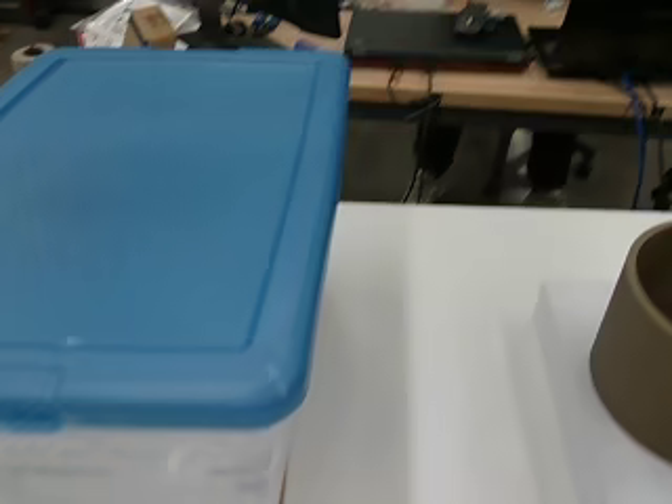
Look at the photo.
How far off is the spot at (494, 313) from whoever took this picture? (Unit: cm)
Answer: It's roughly 64.8 cm from the lens.
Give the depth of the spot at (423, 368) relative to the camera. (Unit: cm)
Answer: About 59.0 cm from the camera.
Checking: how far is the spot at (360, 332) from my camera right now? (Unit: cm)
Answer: The camera is 62.3 cm from the spot at (360, 332).
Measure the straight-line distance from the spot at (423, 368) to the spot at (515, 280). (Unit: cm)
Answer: 16.7 cm or so.
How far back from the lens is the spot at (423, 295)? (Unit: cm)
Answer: Maybe 66.6 cm.
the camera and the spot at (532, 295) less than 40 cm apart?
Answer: Nope
